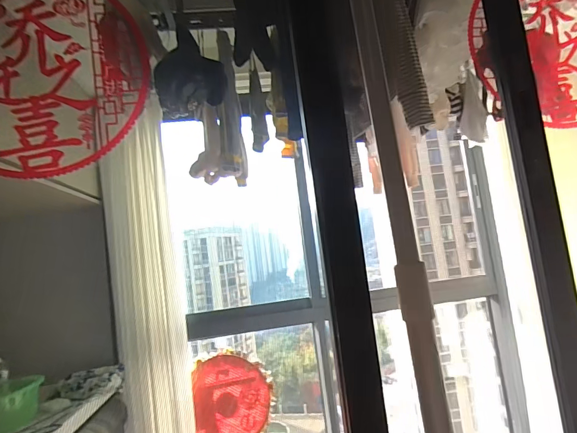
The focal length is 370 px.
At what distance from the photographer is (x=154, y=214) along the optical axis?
1.91 meters

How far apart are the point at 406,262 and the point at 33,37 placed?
2.072 feet

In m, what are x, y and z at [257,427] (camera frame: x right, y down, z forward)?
(-0.164, 1.119, 1.971)

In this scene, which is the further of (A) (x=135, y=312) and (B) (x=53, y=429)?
(A) (x=135, y=312)

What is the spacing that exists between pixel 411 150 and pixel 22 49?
121.0 centimetres

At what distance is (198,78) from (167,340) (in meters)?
1.31

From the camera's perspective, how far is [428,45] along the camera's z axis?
1.16 m

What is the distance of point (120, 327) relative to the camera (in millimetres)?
1858

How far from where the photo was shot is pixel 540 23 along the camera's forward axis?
695 millimetres

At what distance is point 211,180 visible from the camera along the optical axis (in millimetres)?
1572

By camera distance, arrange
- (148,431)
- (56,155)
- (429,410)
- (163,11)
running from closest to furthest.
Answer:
1. (429,410)
2. (56,155)
3. (163,11)
4. (148,431)

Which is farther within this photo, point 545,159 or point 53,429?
point 53,429

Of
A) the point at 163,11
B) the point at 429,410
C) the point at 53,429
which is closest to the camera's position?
the point at 429,410

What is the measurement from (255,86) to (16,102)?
3.622 ft

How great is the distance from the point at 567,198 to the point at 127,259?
104.90 inches

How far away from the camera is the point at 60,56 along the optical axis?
22.02 inches

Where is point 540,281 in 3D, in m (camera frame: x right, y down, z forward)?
(0.386, 0.099, 0.570)

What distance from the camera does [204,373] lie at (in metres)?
1.95

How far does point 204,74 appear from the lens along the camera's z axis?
1.09 metres

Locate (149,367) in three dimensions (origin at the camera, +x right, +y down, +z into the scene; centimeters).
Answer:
(-68.2, 74.3, 182.7)

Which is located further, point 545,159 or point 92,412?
point 92,412

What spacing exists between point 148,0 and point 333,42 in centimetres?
74.5

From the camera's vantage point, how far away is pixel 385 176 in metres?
1.56
